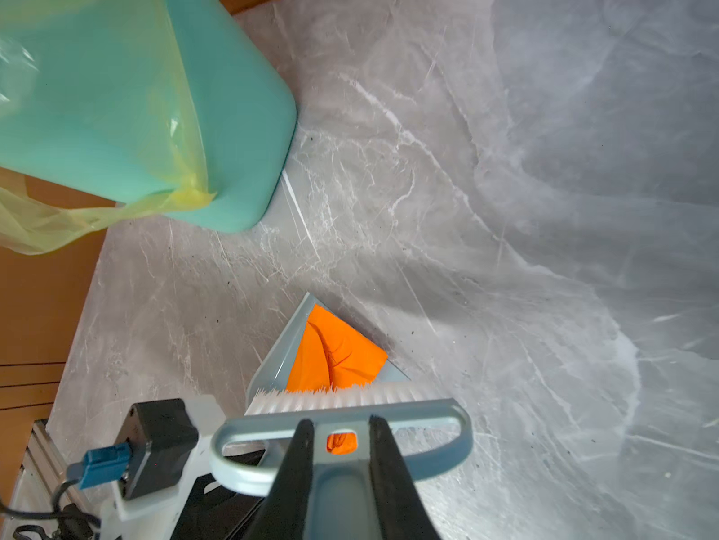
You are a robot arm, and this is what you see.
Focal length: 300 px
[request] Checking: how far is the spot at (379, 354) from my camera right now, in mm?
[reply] 246 millimetres
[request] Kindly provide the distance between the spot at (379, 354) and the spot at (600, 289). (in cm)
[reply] 15.1 centimetres
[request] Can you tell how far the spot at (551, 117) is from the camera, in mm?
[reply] 227 millimetres
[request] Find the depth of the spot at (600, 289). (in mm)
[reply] 197 millimetres
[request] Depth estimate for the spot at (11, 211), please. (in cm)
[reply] 20.0 centimetres
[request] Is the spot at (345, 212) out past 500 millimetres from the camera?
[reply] no
